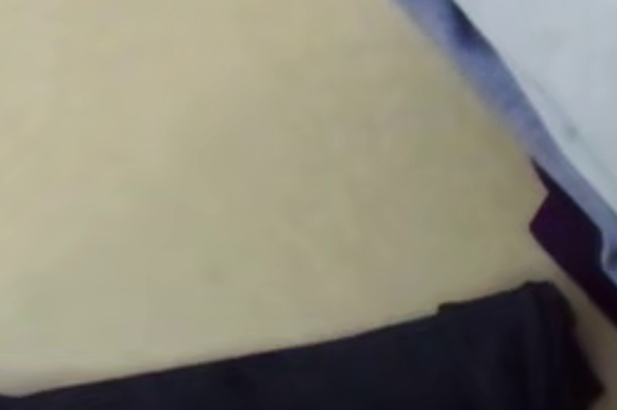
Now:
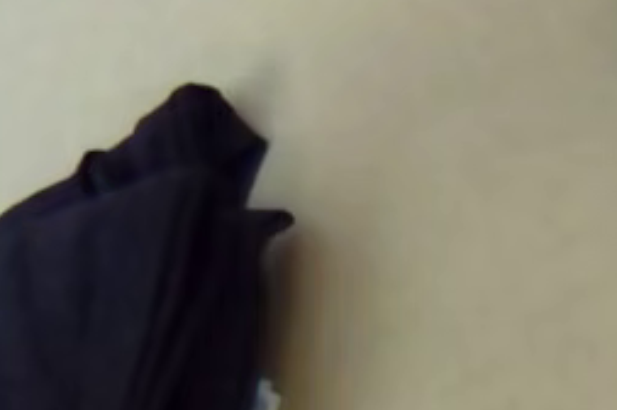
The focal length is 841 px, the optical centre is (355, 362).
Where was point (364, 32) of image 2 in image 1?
[151, 300]
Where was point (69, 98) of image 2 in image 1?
out of view
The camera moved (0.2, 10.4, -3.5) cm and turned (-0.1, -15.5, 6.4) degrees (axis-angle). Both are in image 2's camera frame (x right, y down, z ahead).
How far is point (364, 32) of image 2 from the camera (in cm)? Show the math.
In image 1: (151, 300)
Lens distortion: too large to triangulate
Estimated depth ≈ 28.8 cm
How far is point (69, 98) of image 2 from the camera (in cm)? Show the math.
In image 1: out of view, so can't triangulate
Estimated depth ≈ 35.1 cm
